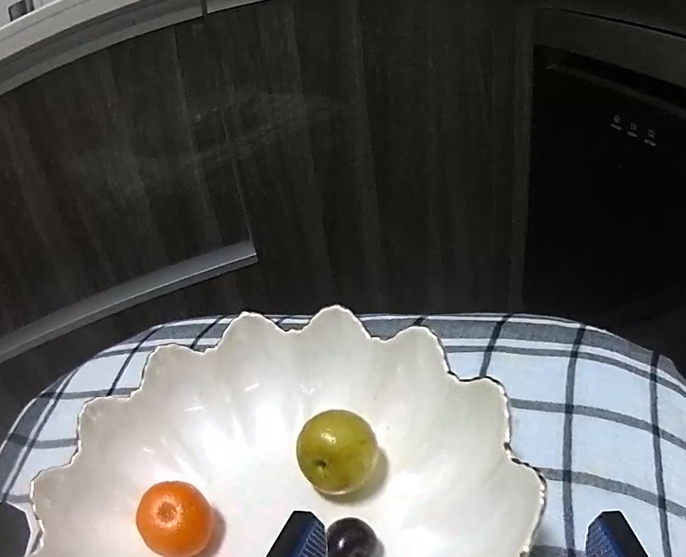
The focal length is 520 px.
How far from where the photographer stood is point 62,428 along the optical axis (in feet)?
1.259

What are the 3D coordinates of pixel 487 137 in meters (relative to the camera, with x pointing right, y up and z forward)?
(0.198, 0.208, 0.713)

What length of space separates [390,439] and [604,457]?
0.133 meters

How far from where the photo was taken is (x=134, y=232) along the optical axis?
0.644 m

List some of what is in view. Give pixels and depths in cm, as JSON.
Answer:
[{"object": "dark cherry", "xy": [352, 543], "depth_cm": 23.6}, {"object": "checked cloth", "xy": [618, 405], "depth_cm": 30.0}]

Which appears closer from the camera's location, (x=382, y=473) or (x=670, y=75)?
(x=382, y=473)

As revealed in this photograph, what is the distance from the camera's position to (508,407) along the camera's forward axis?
241 mm

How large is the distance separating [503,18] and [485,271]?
41.3cm

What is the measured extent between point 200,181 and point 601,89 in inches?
19.08

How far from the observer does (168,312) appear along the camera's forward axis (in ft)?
2.348

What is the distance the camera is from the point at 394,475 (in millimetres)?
288

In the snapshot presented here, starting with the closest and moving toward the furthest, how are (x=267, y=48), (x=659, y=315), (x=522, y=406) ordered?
(x=522, y=406)
(x=659, y=315)
(x=267, y=48)

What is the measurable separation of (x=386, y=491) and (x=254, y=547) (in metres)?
0.085

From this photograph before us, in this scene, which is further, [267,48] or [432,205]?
[432,205]

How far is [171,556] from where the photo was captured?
9.92 inches

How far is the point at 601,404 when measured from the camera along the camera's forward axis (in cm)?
30.6

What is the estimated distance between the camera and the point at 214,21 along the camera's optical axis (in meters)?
0.543

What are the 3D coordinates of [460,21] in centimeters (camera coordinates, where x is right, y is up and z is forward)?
(13.3, 34.3, 61.2)
